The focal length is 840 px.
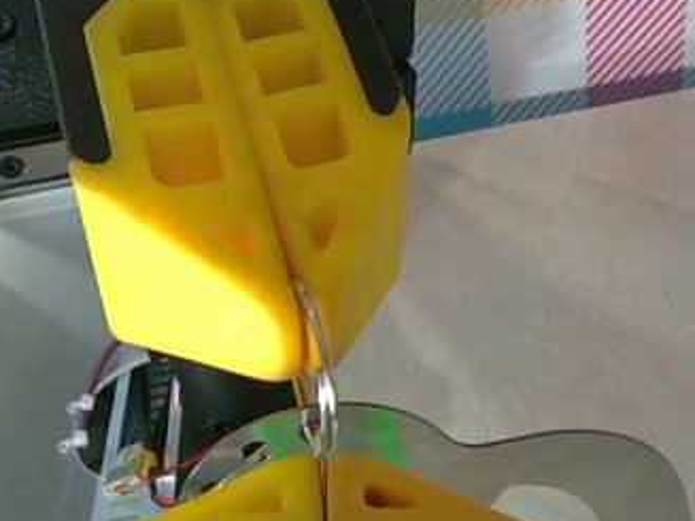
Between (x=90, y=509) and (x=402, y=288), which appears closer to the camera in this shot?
(x=90, y=509)

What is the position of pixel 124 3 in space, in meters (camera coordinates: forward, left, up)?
(0.124, 0.034, 0.039)

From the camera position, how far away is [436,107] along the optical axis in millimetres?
752

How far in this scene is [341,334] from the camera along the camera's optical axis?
114 millimetres

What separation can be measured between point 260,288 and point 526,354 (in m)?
0.415

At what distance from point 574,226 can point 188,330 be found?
502mm

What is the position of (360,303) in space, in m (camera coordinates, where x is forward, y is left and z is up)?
(0.117, -0.002, -0.006)

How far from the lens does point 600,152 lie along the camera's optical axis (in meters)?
0.651

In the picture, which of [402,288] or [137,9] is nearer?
[137,9]

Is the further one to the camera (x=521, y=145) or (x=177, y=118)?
(x=521, y=145)

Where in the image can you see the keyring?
(326, 398)

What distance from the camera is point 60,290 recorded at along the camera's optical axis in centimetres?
62.4

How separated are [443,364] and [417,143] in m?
0.254

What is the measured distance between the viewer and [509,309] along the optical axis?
0.533 metres

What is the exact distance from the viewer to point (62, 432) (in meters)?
0.513

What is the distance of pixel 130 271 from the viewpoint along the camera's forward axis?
0.117 metres

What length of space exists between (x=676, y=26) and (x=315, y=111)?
697 mm

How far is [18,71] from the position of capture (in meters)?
0.153
